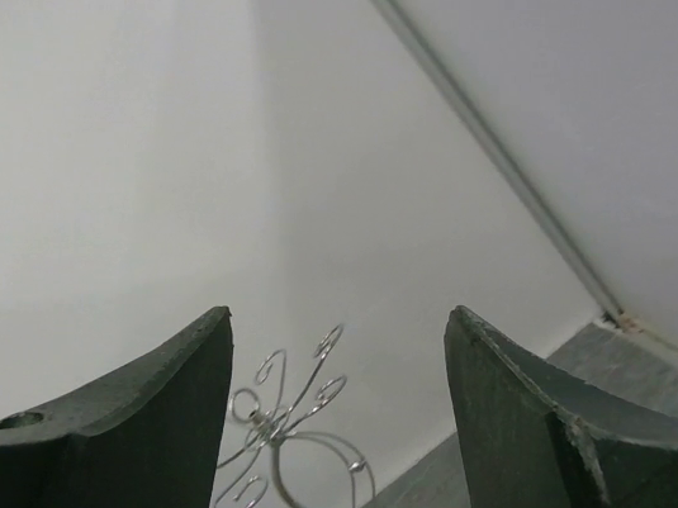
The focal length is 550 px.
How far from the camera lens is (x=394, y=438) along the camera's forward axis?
903mm

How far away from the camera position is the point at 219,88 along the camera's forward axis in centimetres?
77.3

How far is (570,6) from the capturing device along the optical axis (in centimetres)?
42.2

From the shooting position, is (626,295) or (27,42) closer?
(27,42)

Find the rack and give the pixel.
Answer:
(276, 436)

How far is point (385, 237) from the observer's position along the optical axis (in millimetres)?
836

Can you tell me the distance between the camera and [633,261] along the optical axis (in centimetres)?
68.4

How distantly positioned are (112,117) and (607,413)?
808 millimetres

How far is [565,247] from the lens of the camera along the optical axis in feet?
2.76

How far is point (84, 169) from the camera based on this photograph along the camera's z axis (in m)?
0.78

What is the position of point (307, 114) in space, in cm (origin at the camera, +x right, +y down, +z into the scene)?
(-4.5, -20.1, 79.0)

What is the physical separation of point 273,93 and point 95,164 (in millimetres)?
272

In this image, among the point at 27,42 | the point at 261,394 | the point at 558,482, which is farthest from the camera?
the point at 261,394

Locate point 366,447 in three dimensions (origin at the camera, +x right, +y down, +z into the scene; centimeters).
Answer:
(4.6, 32.0, 90.3)

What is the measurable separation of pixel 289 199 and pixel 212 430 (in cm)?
70.3

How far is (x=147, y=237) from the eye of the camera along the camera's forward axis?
2.654ft

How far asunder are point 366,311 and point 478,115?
0.34 metres
